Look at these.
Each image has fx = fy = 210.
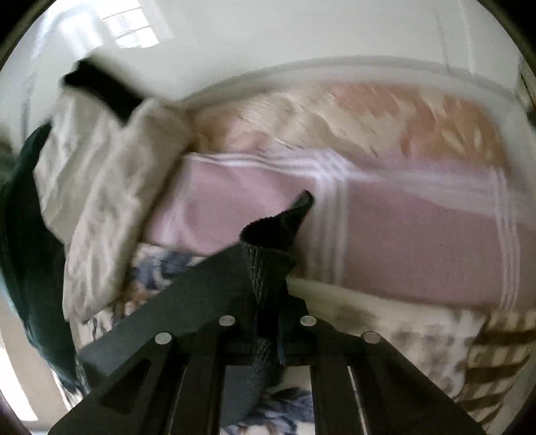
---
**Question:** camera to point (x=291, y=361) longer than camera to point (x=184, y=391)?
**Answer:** yes

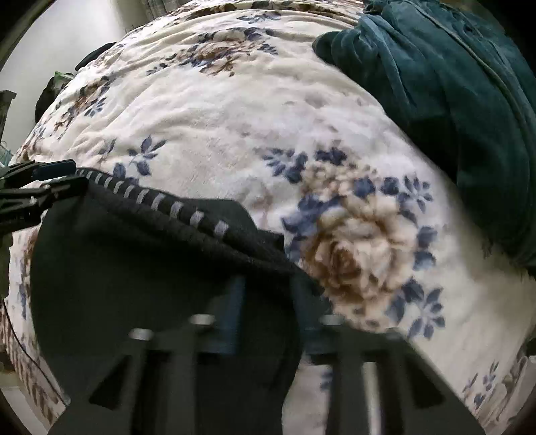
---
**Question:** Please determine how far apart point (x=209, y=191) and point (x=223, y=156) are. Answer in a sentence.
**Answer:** The real-world distance between point (x=209, y=191) and point (x=223, y=156) is approximately 2.8 cm.

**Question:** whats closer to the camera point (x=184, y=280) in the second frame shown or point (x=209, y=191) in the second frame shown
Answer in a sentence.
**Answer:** Of point (x=184, y=280) in the second frame shown and point (x=209, y=191) in the second frame shown, nearest the camera position is point (x=184, y=280) in the second frame shown.

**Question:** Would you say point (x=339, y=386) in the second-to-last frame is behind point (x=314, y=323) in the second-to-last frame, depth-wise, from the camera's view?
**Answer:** no

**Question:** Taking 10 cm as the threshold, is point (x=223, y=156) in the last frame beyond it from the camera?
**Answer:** yes

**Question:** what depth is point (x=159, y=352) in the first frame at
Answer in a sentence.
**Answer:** Point (x=159, y=352) in the first frame appears at a camera distance of 6.0 cm.

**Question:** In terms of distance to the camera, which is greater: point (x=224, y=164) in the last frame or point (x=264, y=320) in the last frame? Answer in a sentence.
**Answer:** Of point (x=224, y=164) in the last frame and point (x=264, y=320) in the last frame, the more remote from the camera is point (x=224, y=164) in the last frame.

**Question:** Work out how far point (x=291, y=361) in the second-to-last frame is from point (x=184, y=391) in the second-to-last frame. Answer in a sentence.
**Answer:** Measured in 3D, the distance from point (x=291, y=361) in the second-to-last frame to point (x=184, y=391) in the second-to-last frame is 4.0 cm.

